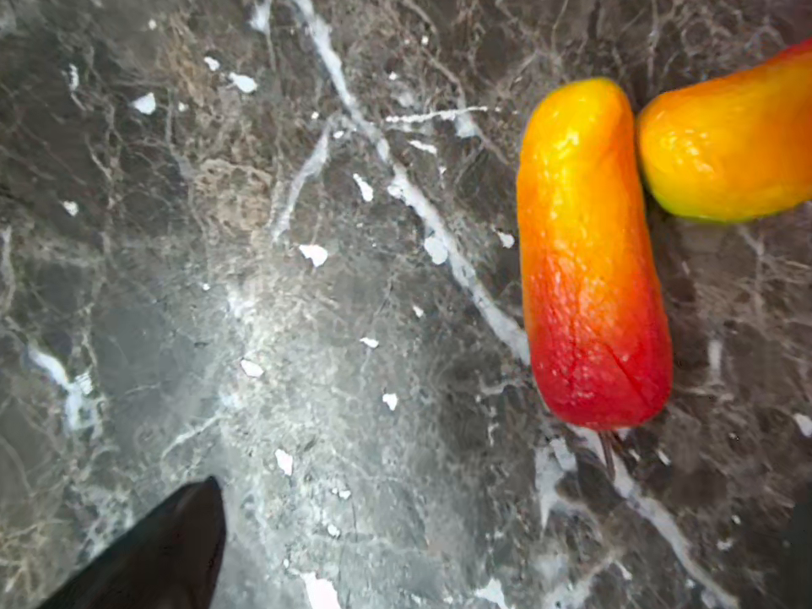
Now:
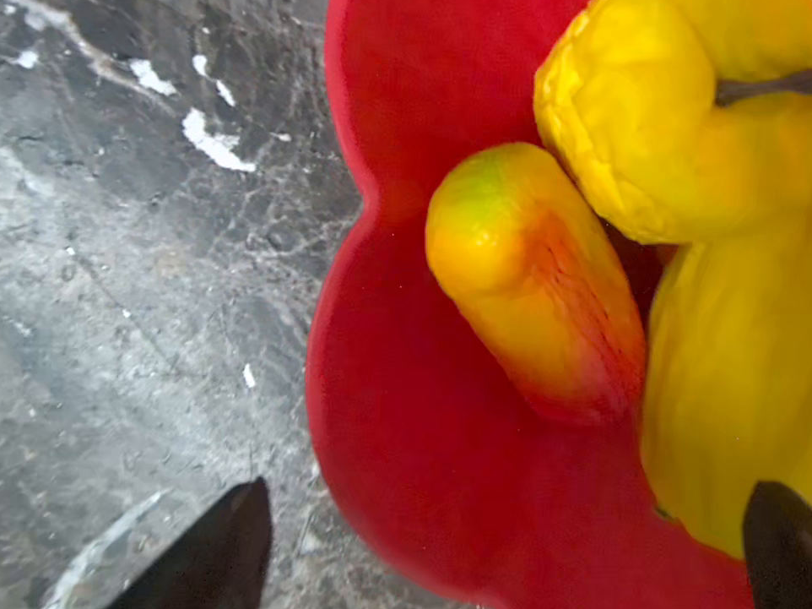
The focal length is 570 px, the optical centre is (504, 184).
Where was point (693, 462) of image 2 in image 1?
out of view
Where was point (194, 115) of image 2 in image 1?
out of view
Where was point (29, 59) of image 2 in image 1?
out of view
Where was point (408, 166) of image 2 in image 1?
out of view
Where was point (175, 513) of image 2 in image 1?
out of view
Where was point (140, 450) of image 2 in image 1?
out of view
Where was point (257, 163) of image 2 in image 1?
out of view
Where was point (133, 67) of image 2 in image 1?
out of view
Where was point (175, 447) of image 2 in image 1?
out of view
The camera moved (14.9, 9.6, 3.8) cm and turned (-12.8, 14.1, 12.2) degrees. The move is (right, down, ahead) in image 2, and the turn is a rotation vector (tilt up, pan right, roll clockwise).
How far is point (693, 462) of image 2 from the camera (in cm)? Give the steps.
Same point in image 1: out of view, so can't triangulate
Estimated depth: about 14.0 cm
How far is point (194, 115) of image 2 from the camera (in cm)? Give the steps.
Same point in image 1: out of view, so can't triangulate
Estimated depth: about 15.2 cm
